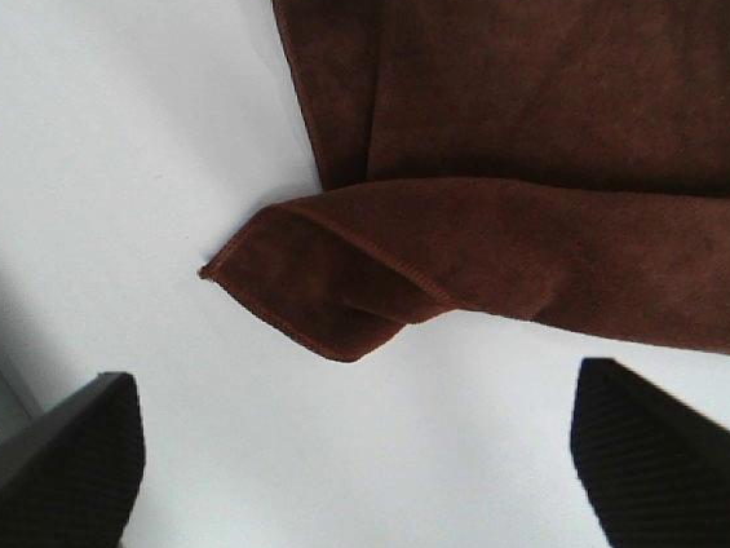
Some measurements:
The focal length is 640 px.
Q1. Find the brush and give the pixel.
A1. There isn't a brush in this view.

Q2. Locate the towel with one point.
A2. [366, 283]

